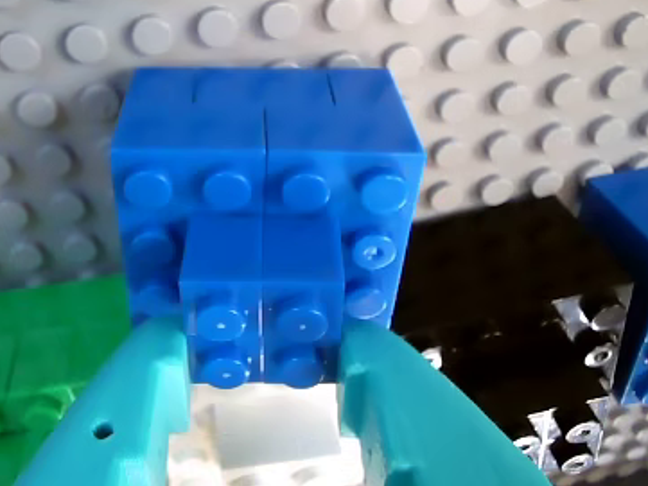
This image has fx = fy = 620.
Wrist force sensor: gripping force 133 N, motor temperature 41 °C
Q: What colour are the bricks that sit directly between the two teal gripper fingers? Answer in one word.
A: Blue
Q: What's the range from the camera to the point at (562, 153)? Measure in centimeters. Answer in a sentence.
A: Its depth is about 10 centimetres.
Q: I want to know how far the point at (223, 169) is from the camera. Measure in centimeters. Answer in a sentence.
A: It's roughly 6 centimetres from the lens.
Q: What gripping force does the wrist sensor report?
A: The wrist sensor reports a gripping force of 133 N.
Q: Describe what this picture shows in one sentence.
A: Two teal gripper fingers are positioned around a stack of blue toy bricks, with a grey studded surface behind it and green, white, black and more blue pieces nearby.
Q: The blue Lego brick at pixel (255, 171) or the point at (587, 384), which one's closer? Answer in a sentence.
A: The nearer one is the blue Lego brick at pixel (255, 171).
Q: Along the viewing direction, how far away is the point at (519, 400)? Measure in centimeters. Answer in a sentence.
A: I'd say 9 centimetres.
